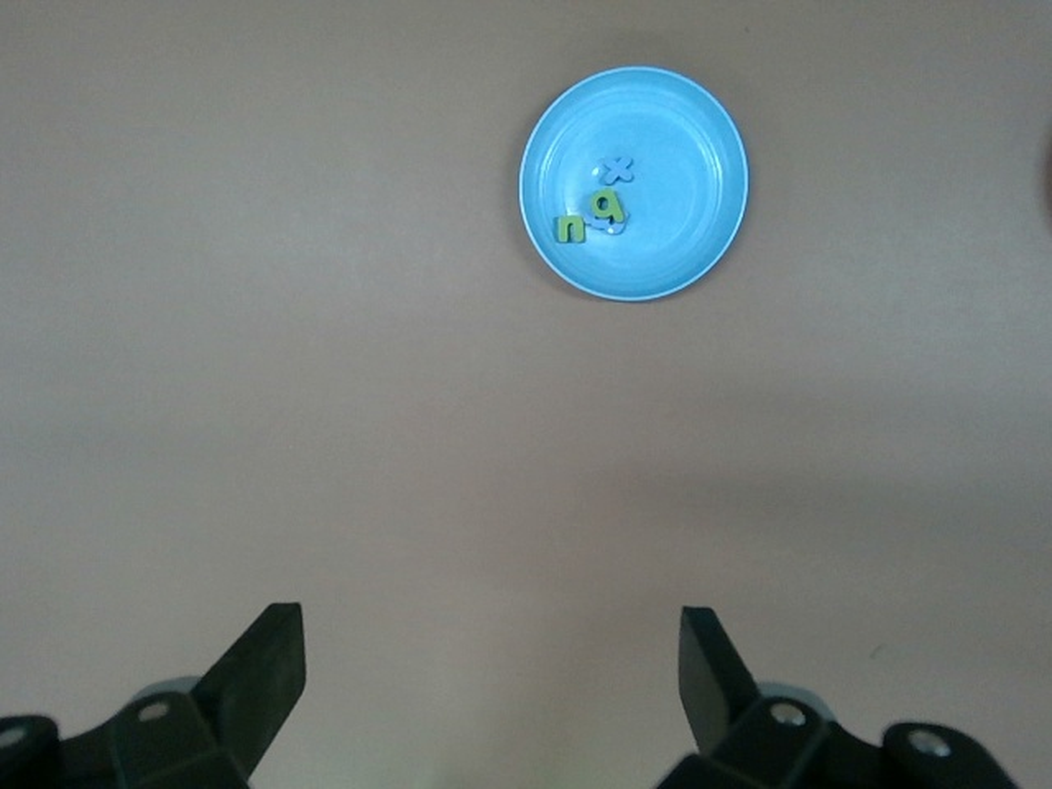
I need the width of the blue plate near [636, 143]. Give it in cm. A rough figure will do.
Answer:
That'd be about 20 centimetres.
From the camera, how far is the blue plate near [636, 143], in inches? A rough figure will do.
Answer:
Depth: 22 inches.
